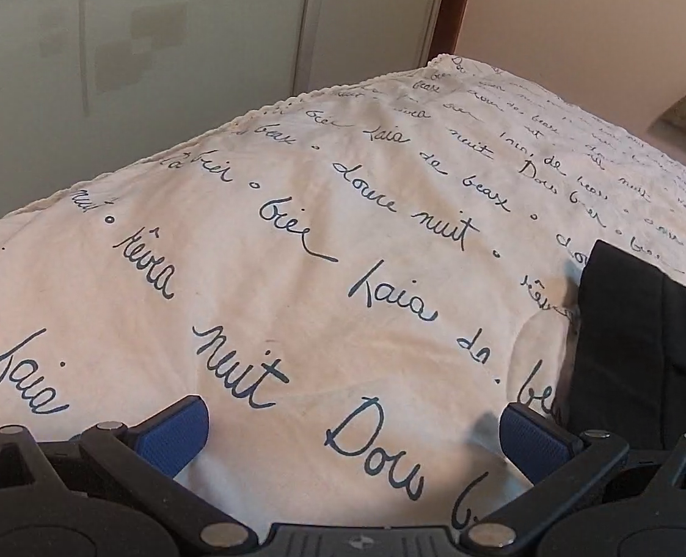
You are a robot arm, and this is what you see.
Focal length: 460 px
The range from the camera to the white bedspread at (242, 265) is 206 millimetres.
The estimated distance from pixel (613, 60) to the pale wardrobe at (120, 9) is 1376 millimetres.
Depth-wise, the pale wardrobe at (120, 9) exceeds pixel (275, 358) by 313 millimetres.
The depth at pixel (645, 94) is 1148 millimetres.
